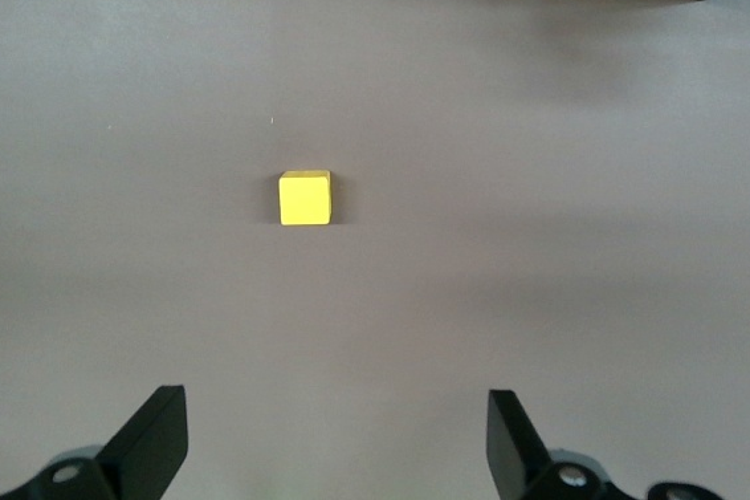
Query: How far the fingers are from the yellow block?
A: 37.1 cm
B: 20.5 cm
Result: A
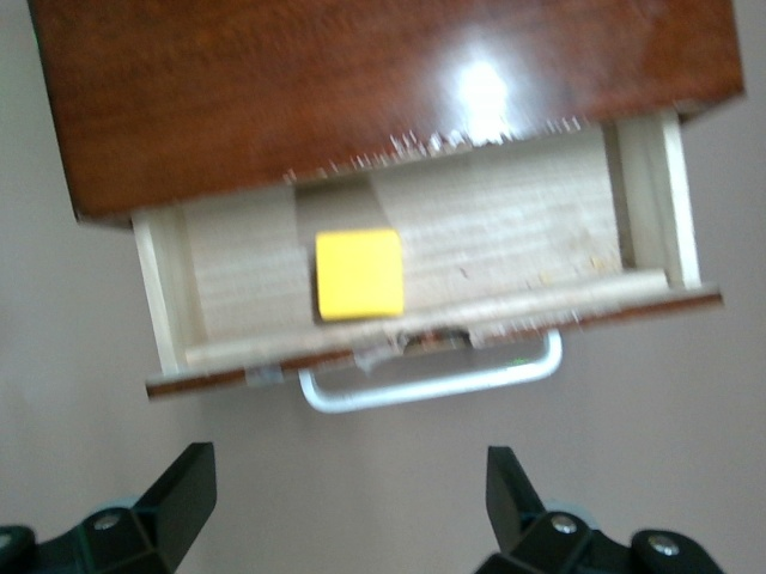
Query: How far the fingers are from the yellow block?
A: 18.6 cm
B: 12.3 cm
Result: B
